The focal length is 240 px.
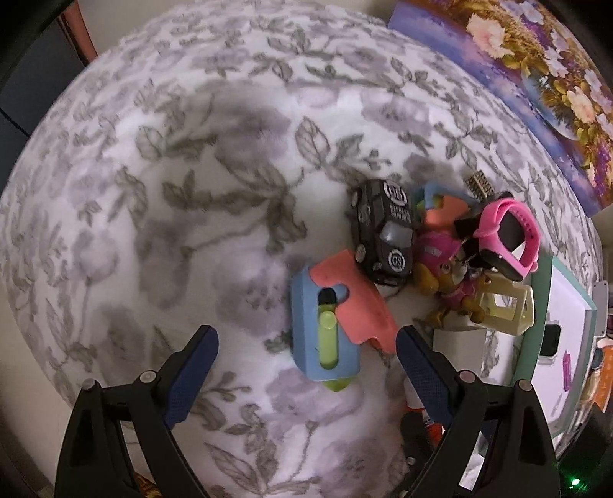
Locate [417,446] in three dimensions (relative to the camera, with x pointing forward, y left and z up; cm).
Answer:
(9.5, -6.6, -10.8)

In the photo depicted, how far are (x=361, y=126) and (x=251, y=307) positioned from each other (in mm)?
165

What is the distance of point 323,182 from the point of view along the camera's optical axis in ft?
0.519

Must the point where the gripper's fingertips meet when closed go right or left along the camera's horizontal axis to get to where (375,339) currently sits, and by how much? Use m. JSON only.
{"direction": "right", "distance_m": 0.043}

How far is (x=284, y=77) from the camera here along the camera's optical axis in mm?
174

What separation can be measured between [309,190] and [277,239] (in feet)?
0.135

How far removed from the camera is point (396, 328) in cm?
12.6

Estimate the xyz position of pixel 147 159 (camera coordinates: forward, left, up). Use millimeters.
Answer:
(149, 131, 86)

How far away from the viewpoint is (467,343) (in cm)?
12.4

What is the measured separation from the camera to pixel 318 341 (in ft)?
0.406

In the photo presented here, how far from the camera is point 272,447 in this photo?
0.126 metres

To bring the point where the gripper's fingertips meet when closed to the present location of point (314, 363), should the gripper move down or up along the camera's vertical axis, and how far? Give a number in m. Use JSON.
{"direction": "down", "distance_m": 0.021}

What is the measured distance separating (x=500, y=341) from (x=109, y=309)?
13.05 inches

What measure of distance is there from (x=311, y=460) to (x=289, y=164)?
21.6cm

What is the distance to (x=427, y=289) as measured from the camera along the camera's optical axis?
0.130m

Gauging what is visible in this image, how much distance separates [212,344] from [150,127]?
0.646 feet

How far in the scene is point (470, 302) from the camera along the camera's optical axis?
0.427 feet

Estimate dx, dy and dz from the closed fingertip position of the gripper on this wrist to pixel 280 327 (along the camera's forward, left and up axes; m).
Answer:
(0.011, 0.015, -0.005)

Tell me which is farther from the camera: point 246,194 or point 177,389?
point 246,194

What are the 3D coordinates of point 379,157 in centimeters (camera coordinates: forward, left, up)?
(16.6, -5.8, 8.3)

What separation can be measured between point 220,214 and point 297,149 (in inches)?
2.90

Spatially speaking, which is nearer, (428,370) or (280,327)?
(428,370)

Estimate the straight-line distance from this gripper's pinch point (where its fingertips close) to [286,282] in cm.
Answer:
3.0

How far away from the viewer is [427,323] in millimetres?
150

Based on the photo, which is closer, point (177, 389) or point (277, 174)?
point (177, 389)
